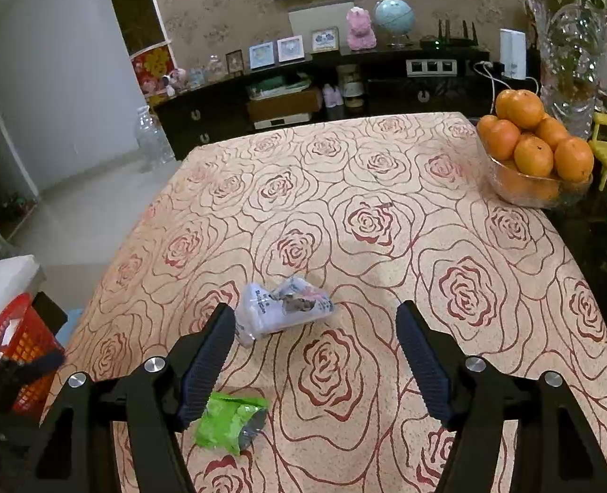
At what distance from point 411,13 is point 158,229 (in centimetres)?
137.2

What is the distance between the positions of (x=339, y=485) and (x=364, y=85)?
1.472 metres

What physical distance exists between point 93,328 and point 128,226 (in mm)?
1208

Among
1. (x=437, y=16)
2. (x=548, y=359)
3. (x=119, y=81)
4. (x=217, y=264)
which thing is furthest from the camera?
(x=119, y=81)

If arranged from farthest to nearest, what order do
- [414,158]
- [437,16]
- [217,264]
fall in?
[437,16]
[414,158]
[217,264]

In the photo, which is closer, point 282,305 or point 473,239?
point 282,305

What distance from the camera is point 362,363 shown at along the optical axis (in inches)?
8.82

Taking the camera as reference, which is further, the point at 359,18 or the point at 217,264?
the point at 359,18

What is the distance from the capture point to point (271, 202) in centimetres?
41.8

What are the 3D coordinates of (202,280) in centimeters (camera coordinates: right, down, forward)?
(-12.2, 4.1, 33.5)

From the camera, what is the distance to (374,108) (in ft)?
3.808

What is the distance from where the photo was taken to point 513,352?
0.187 meters

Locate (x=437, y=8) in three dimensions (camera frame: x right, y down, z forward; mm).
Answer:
(734, -1327, 1082)

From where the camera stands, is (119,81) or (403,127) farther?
(119,81)

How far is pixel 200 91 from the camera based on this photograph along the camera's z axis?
1243mm

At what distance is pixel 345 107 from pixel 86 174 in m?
2.506

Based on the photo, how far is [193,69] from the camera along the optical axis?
1.279 metres

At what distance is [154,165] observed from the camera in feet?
5.894

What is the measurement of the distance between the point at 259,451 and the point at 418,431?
122 millimetres

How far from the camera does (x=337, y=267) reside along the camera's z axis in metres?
0.304

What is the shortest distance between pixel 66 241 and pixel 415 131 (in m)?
2.058

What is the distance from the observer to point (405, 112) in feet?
3.734

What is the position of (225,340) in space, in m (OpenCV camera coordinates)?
(-0.030, 0.036, 0.104)
